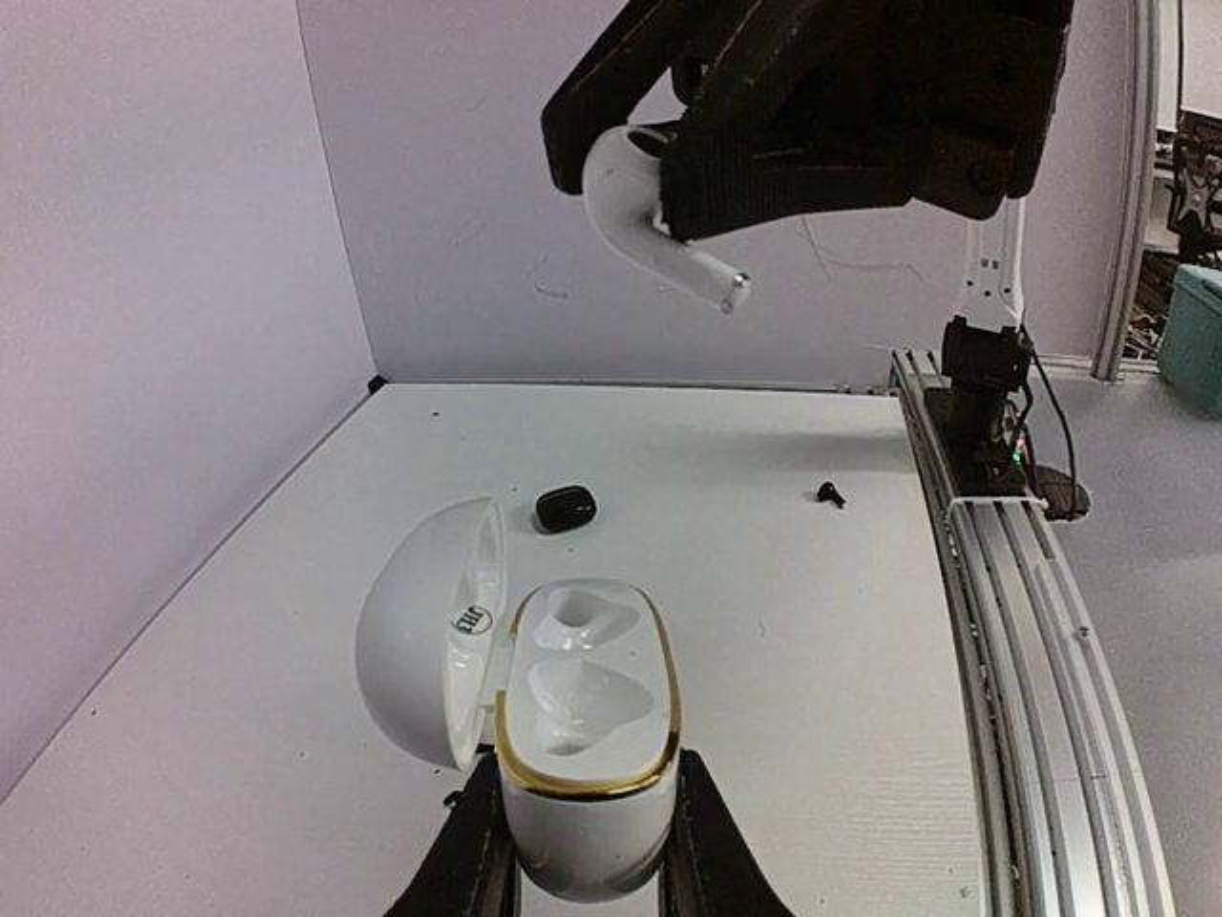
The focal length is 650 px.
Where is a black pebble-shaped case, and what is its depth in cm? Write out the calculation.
Pixel: (564, 507)
Edge pixels: (533, 520), (595, 499)
Size in the image = sqrt((595 - 533)^2 + (520 - 499)^2) = 65 px
Real size: about 6.0 cm
Depth = focal length * real size / size in the image = 650 * 6.0 / 65 = 60.0 cm
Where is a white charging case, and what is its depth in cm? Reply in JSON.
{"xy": [573, 812], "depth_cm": 6.4}
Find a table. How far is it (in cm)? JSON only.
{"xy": [821, 631], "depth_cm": 45.0}
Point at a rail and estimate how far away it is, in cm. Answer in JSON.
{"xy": [1012, 574], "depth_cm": 44.8}
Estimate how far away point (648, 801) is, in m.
0.066
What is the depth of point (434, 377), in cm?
94.4
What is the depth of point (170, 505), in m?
0.584
